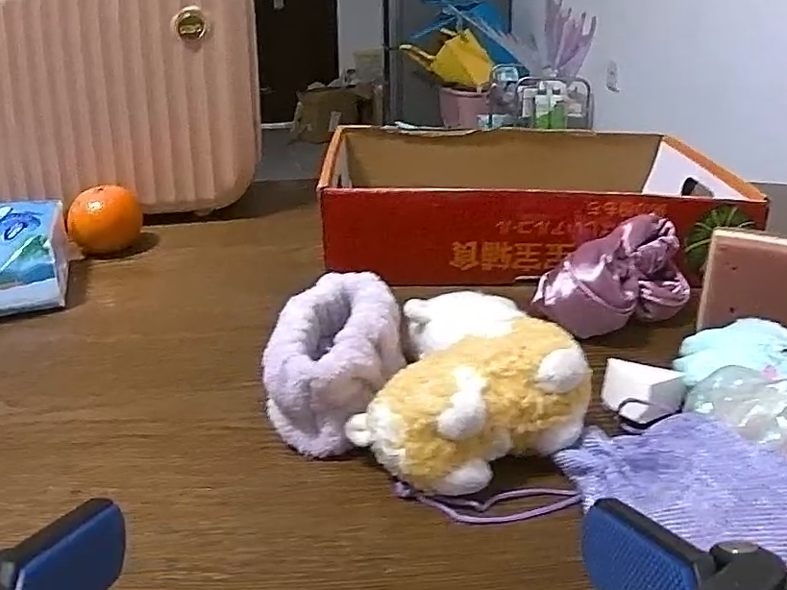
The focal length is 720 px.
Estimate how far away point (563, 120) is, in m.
2.033
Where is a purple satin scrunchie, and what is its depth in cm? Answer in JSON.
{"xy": [624, 278], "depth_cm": 41.8}
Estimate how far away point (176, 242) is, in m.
0.594
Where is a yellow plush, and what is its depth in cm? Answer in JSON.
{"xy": [479, 399], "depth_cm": 28.3}
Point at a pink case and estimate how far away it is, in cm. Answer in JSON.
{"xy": [73, 73], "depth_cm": 57.0}
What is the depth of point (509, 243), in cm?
48.2
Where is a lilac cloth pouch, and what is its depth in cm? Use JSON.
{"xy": [714, 485], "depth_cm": 22.7}
